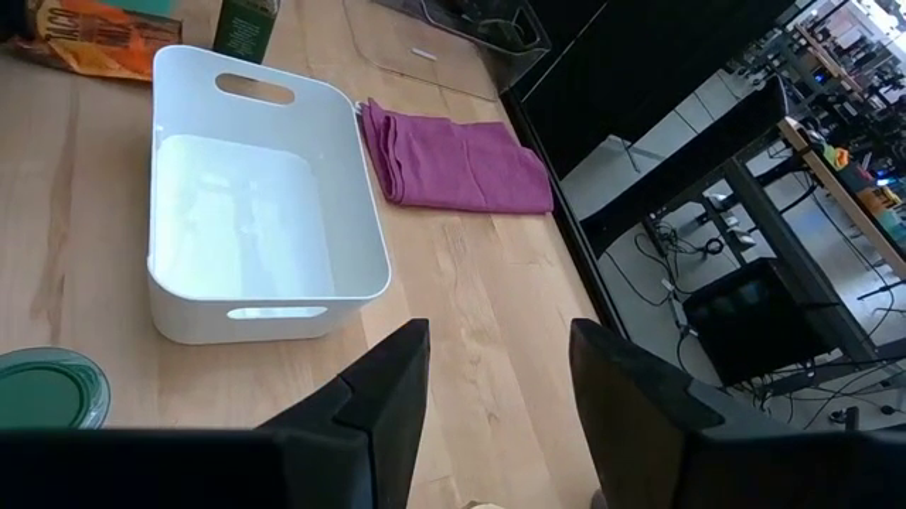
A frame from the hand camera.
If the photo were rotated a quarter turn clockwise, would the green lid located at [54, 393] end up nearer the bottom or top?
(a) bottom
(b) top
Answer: b
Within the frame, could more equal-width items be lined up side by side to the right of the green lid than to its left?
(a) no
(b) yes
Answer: b
